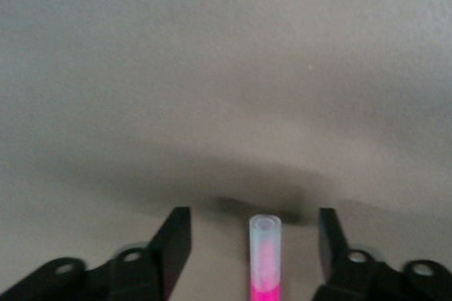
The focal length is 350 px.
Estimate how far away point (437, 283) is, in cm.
9.9
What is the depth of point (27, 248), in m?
0.191
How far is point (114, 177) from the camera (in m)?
0.174
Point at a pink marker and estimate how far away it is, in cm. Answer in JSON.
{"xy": [265, 226], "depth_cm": 16.5}
